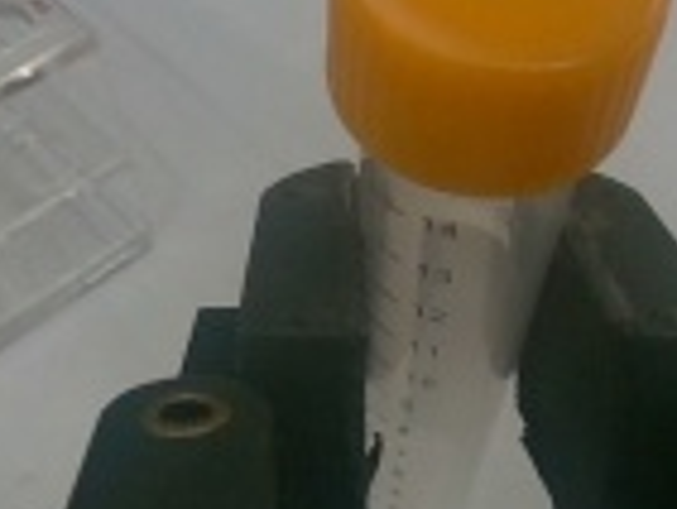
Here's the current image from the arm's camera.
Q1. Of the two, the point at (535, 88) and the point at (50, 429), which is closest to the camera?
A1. The point at (535, 88)

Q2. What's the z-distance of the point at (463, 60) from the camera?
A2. About 5.3 cm

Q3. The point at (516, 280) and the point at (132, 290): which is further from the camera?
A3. The point at (132, 290)

